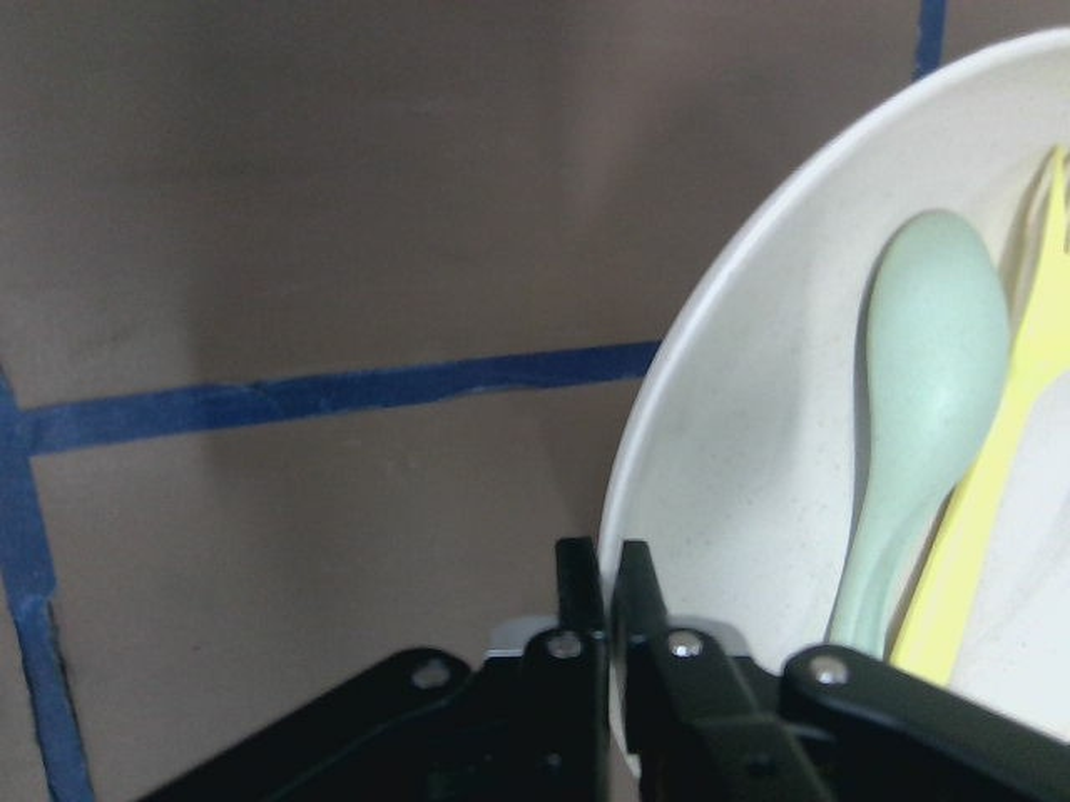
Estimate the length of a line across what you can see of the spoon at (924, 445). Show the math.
Real size: about 8.7 cm
Opposite edges: (908, 575), (953, 215)
Size in pixels = sqrt((953 - 908)^2 + (575 - 215)^2) = 363 px
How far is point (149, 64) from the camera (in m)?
0.15
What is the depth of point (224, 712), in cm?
19.5
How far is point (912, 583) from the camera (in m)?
0.19
